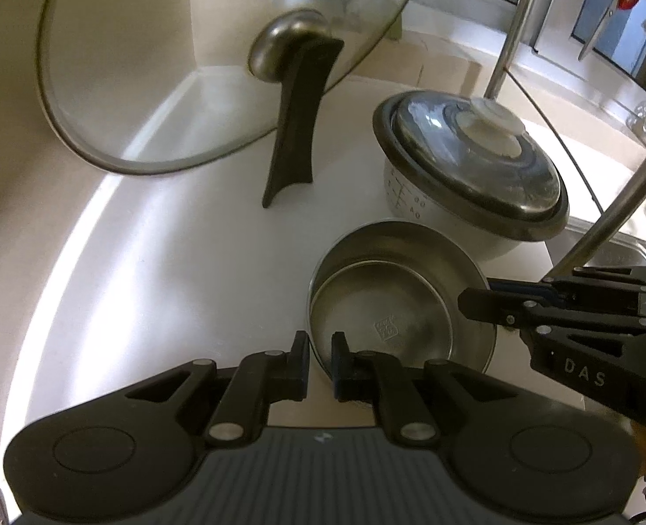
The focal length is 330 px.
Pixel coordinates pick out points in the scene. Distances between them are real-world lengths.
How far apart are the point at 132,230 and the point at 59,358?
0.137 meters

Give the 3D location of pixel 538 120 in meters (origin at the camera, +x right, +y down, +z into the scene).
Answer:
(0.320, -0.209, 0.375)

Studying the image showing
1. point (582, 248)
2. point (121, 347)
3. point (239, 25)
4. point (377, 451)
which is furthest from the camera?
point (239, 25)

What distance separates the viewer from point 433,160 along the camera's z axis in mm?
223

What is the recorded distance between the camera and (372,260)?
210 millimetres

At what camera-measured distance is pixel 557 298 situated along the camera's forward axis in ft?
0.490

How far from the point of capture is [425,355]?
0.201m

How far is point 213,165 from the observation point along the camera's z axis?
32.9cm

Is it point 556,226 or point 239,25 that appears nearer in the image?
point 556,226

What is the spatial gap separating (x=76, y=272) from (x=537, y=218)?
1.146ft

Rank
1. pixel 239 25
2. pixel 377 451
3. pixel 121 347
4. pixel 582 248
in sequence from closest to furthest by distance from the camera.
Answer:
pixel 377 451
pixel 582 248
pixel 121 347
pixel 239 25

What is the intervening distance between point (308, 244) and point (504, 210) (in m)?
0.165

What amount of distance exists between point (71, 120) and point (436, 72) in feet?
1.318

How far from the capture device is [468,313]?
6.89 inches

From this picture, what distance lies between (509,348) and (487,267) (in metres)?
0.085

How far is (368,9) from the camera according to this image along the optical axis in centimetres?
29.0

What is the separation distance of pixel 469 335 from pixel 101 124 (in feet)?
1.034

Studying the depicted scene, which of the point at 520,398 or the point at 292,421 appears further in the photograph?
the point at 292,421

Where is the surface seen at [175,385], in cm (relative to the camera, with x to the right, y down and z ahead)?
(-4.1, 3.4, 8.0)

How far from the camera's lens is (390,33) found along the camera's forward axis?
31.3 cm

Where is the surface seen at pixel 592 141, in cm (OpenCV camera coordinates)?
(44.8, -20.0, 37.7)

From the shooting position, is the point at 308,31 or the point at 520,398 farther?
the point at 308,31

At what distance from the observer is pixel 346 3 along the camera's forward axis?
11.79 inches
